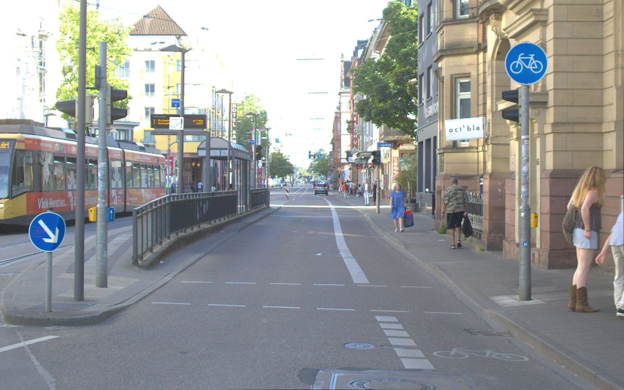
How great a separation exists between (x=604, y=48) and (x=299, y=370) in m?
12.9

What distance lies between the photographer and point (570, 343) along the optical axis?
35.5 ft

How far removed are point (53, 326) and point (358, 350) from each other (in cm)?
300

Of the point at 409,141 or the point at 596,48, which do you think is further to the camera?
the point at 409,141

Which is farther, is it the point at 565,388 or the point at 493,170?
the point at 493,170

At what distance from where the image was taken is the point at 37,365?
8340 mm

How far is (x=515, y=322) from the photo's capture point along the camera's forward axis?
1312 centimetres

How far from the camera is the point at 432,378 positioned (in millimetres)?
8905

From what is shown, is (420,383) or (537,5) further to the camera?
(537,5)

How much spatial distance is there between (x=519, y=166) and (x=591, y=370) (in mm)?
17521

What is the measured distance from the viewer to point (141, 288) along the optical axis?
15.7 metres

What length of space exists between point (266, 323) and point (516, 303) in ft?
16.4

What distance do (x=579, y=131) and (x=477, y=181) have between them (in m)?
13.6

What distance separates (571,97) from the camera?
19.9m

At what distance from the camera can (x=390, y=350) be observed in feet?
33.6

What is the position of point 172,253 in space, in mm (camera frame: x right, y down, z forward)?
(-2706, 1215, 21891)

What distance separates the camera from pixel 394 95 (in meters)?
62.0

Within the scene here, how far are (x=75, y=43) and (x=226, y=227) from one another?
44621mm

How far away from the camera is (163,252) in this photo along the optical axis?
21.3 metres

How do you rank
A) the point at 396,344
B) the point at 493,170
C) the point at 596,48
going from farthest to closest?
the point at 493,170, the point at 596,48, the point at 396,344

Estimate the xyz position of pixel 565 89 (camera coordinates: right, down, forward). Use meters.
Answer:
(4.58, -1.80, 19.89)

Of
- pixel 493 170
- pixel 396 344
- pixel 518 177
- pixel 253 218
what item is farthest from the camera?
pixel 253 218

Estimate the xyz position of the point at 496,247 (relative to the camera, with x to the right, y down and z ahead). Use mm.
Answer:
(4402, 1313, 26244)
